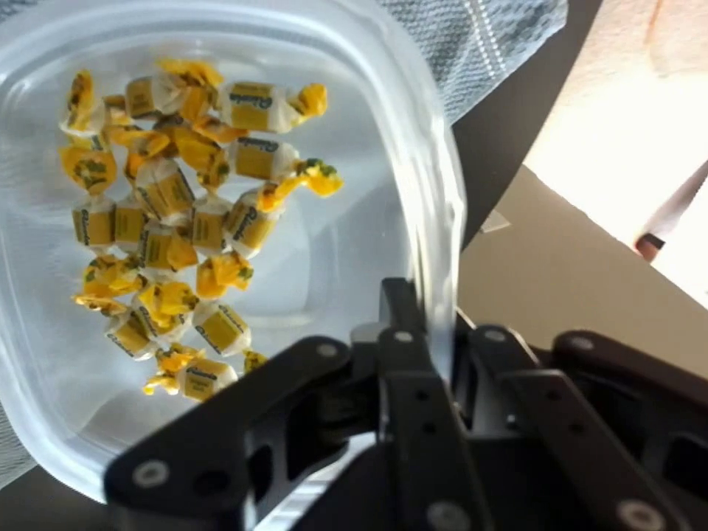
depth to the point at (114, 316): 0.207 m
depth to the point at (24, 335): 0.192 m
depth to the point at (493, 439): 0.099 m
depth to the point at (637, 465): 0.083 m
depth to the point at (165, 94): 0.184 m
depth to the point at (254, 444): 0.095 m
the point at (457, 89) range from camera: 0.383 m
